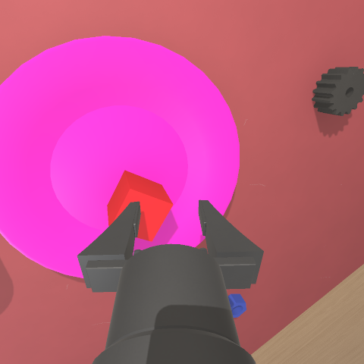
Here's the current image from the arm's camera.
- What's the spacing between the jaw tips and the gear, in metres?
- It measures 0.216 meters.
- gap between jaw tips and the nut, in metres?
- Something like 0.252 meters.
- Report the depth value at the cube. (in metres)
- It's roughly 0.205 meters from the lens.
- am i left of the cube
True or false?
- false
